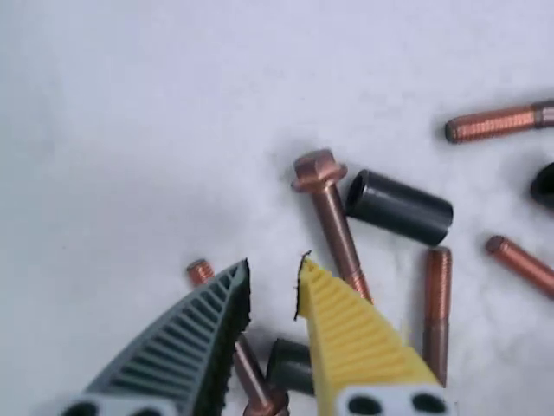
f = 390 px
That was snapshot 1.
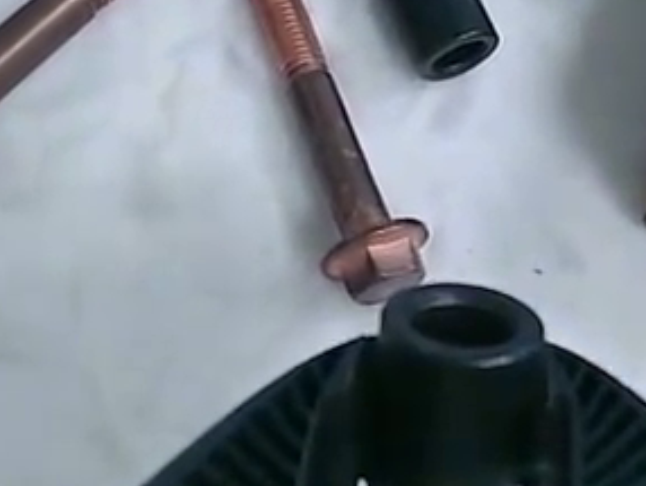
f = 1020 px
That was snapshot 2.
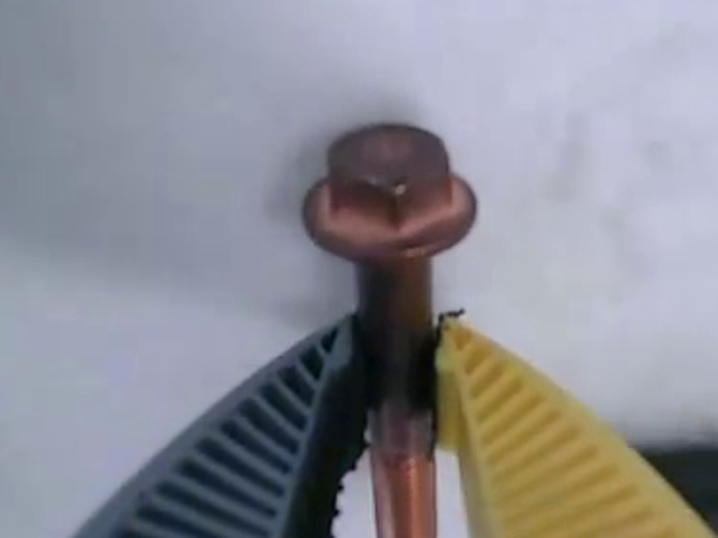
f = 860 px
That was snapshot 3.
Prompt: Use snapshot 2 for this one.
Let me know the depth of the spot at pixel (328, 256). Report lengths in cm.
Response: 18.6

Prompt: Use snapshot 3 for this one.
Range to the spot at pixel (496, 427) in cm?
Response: 10.4

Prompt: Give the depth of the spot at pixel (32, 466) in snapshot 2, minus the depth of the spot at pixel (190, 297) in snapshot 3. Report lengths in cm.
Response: 5.0

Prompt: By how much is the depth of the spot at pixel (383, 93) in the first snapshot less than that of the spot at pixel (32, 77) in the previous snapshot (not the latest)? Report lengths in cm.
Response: 5.7

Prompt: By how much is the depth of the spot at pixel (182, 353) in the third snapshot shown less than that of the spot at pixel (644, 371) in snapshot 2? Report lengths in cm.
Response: 5.7

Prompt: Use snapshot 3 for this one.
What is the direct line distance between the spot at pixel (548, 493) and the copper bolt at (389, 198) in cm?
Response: 3.7

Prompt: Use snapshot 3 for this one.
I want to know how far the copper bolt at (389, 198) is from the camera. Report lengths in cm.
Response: 10.1

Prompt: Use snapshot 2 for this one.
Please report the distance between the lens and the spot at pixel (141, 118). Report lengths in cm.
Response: 20.3

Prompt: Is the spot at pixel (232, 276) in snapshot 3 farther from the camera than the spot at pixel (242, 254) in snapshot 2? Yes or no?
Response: No.

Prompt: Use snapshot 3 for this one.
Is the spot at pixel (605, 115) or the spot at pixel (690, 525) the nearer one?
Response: spot at pixel (690, 525)

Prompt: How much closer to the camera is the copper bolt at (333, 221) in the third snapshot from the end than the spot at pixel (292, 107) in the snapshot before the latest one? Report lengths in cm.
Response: 6.2

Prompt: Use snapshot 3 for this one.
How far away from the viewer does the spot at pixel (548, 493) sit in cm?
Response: 9.4

